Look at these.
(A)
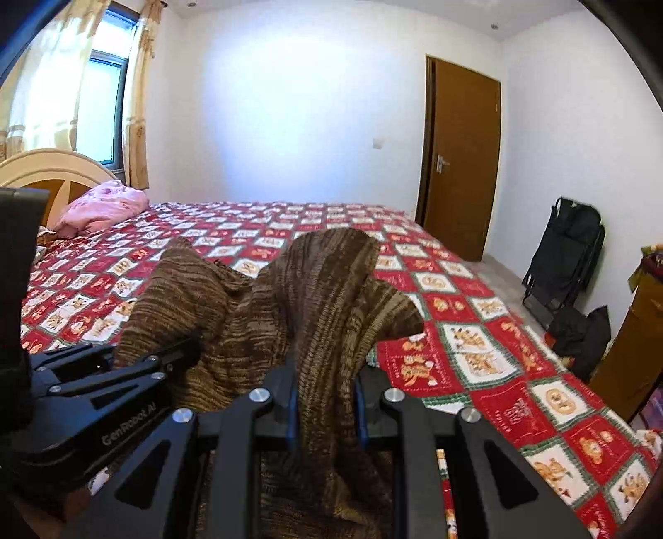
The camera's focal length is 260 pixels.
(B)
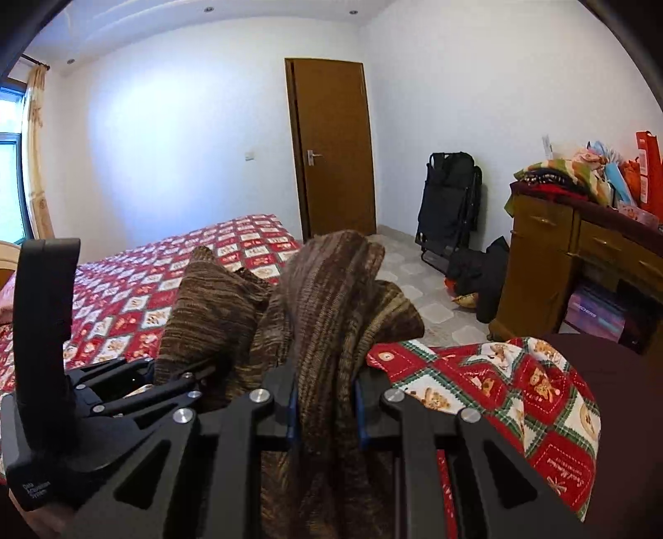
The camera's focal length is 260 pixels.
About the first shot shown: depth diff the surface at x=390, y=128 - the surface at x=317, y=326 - 1.59 meters
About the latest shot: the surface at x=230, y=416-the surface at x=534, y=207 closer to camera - the surface at x=230, y=416
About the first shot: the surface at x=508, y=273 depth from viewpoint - 1.74 meters
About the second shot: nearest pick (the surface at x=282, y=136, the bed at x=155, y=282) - the bed at x=155, y=282
